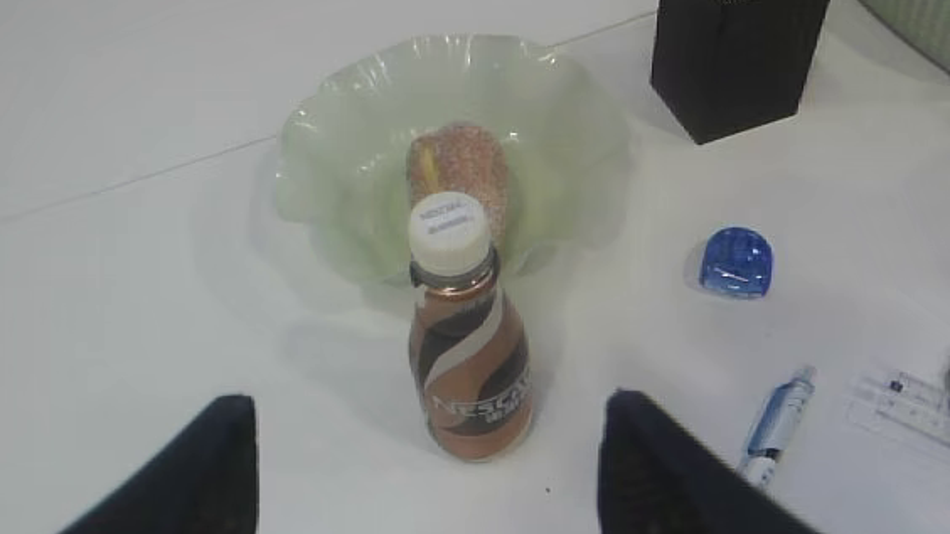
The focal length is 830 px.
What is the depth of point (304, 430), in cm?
45.2
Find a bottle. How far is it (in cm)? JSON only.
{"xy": [469, 341], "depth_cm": 35.1}
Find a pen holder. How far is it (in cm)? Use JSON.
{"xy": [750, 42], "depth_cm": 48.8}
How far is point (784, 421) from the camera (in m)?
0.410
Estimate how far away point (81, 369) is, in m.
0.500
